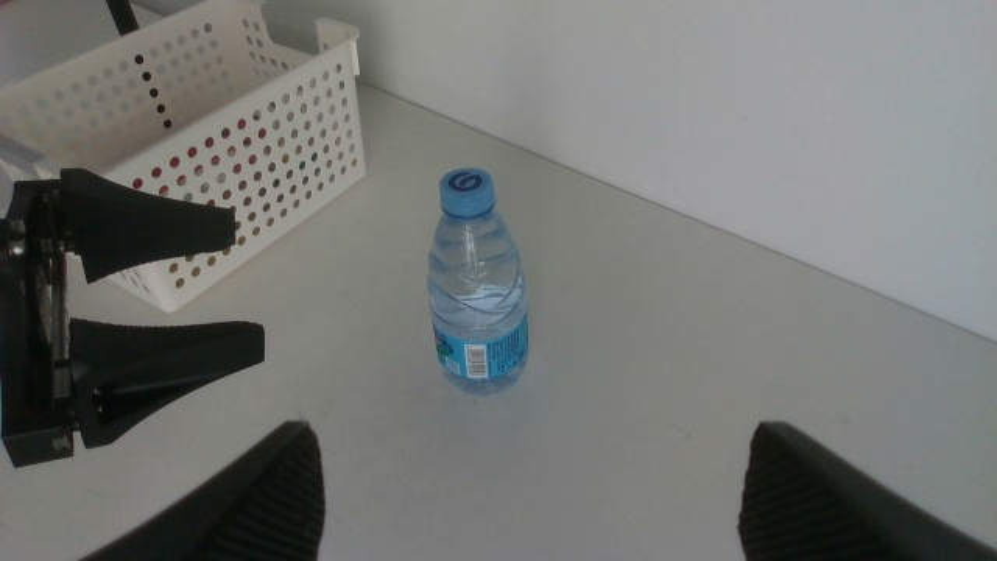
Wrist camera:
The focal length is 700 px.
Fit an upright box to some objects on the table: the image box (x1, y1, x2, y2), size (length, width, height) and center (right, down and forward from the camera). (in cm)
1. clear plastic water bottle: [427, 168, 528, 394]; [5.9, 4.0, 16.2]; [-1.4, 1.3, 44.9] cm

